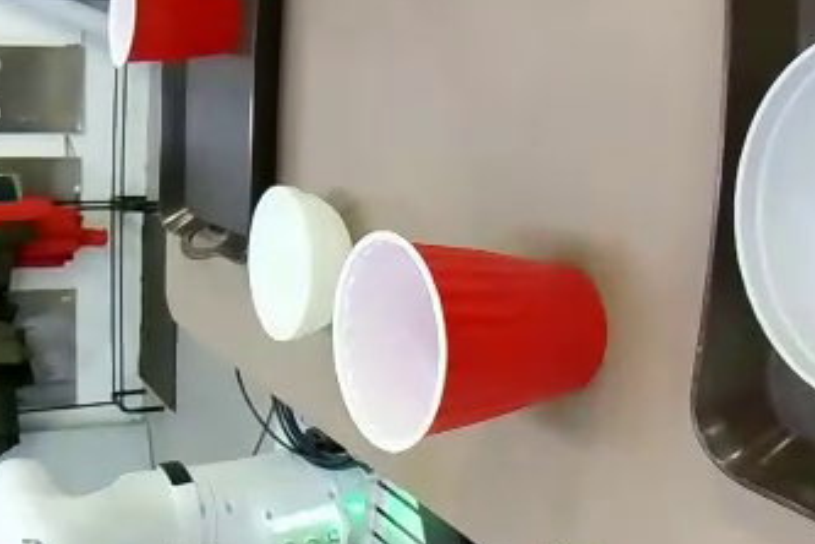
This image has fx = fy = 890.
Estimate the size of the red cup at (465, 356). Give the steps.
True size ≈ 12.8 cm
Edge pixels: (334, 332), (592, 379)
Size in pixels = √((592 − 334)² + (379 − 332)²) = 262 px
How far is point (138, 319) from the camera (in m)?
4.375
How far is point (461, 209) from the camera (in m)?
0.513
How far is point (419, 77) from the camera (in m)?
0.545
